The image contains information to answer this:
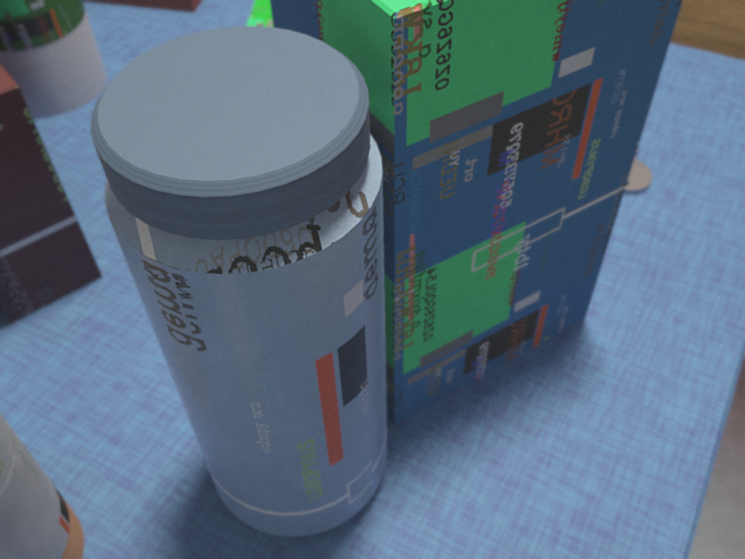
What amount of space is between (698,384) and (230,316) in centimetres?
20.0

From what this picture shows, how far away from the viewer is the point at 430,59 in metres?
0.17

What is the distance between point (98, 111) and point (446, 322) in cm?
13.3

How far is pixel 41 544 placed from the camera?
21.8cm

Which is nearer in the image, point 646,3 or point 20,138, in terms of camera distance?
point 646,3

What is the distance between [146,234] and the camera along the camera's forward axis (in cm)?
15.0

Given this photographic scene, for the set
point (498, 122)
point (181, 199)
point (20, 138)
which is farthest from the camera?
point (20, 138)

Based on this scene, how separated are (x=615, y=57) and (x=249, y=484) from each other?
156 millimetres

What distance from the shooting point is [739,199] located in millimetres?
348

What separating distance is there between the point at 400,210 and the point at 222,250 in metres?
0.06

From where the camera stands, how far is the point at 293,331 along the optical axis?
163 millimetres

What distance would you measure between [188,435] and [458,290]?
0.374 feet

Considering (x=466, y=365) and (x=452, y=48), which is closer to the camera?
(x=452, y=48)

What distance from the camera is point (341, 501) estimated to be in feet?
0.76

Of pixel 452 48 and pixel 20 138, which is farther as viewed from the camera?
pixel 20 138

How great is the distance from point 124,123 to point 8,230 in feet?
0.54

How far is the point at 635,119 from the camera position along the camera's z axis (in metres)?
0.23

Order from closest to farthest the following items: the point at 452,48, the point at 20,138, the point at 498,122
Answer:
1. the point at 452,48
2. the point at 498,122
3. the point at 20,138

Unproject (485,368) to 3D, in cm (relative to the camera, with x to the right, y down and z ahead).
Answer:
(4.3, 3.3, 28.4)

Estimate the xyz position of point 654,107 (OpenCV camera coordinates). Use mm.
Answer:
(148, -90, 396)

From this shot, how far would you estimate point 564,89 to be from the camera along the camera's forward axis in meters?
0.20

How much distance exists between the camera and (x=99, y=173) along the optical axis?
14.60 inches

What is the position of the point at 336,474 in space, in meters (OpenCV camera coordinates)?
(-0.010, 0.057, 0.219)
